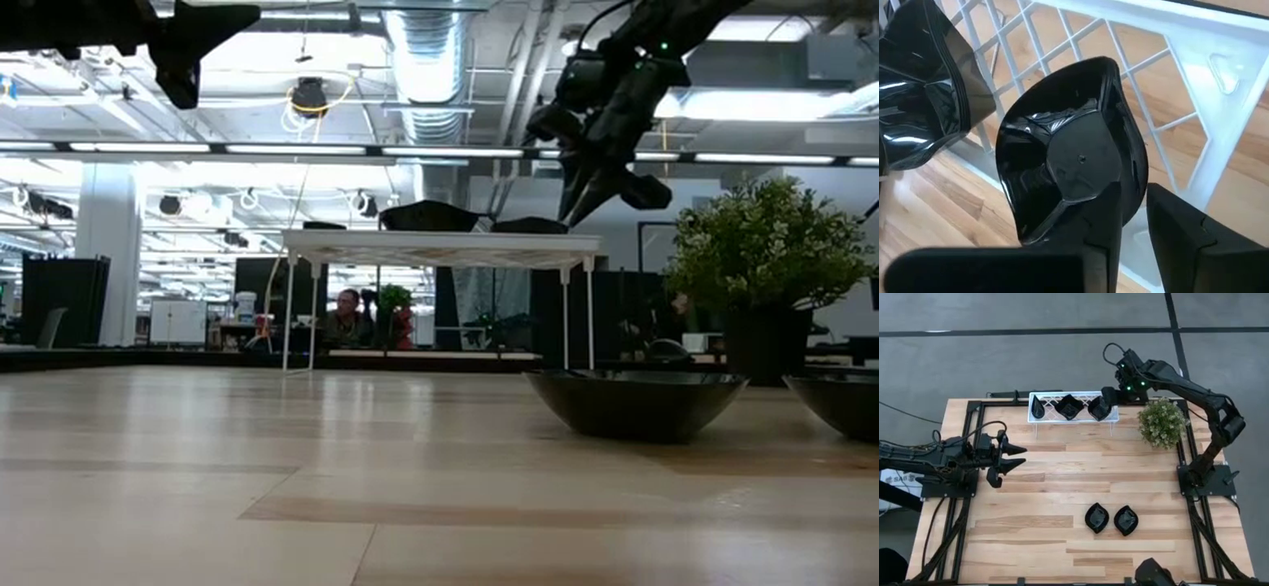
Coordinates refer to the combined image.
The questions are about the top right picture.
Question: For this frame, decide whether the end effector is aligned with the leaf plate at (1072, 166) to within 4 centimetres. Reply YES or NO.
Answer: YES

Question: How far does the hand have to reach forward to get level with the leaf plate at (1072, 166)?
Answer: About 2.8 centimetres

